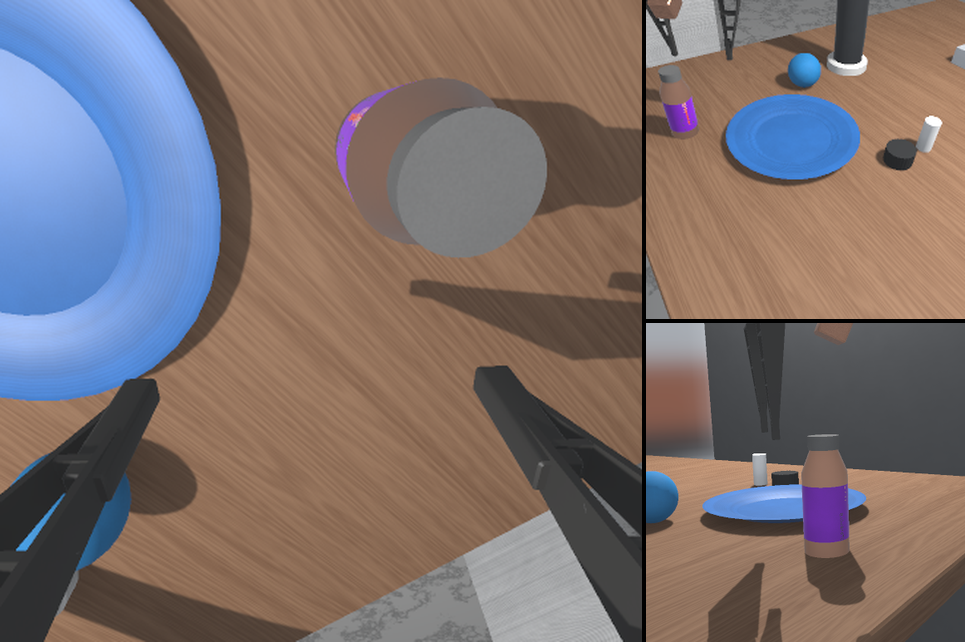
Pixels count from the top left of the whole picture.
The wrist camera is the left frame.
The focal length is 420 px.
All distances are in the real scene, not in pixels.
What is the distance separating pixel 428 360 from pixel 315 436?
0.083m

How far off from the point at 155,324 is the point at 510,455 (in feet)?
0.738

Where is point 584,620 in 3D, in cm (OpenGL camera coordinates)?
(52.5, -59.8, -89.8)

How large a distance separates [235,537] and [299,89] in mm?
287

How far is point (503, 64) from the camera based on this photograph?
176 mm

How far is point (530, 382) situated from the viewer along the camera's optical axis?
248 millimetres

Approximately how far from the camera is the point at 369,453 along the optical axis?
27.0 centimetres

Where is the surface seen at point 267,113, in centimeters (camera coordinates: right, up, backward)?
(-2.4, 9.1, -18.1)

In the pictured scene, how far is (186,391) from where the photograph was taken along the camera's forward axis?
247 mm

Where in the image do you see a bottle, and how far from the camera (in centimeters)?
(441, 167), 8.6 centimeters

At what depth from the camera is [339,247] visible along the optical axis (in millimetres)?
210

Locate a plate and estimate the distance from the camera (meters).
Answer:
(34, 163), 0.184 meters

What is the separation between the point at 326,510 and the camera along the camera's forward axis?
29.2 centimetres

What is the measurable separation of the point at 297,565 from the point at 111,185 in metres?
0.286

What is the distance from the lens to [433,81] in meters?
0.107

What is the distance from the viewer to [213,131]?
0.184m
